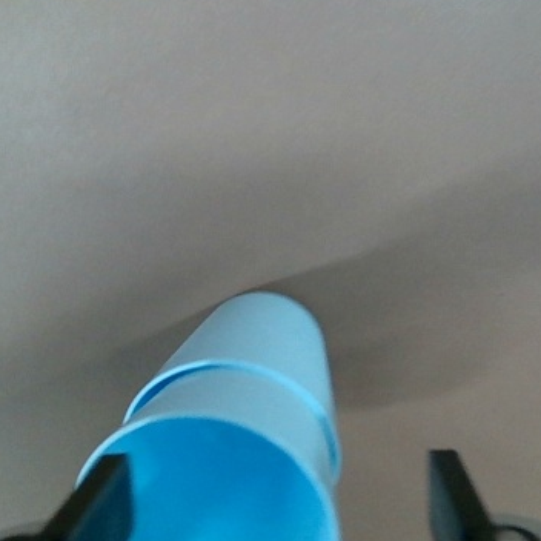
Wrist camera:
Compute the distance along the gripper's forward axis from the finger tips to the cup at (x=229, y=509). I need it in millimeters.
26 millimeters.
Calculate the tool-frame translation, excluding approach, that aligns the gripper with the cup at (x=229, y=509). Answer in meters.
0.019 meters to the left and 0.028 meters down.
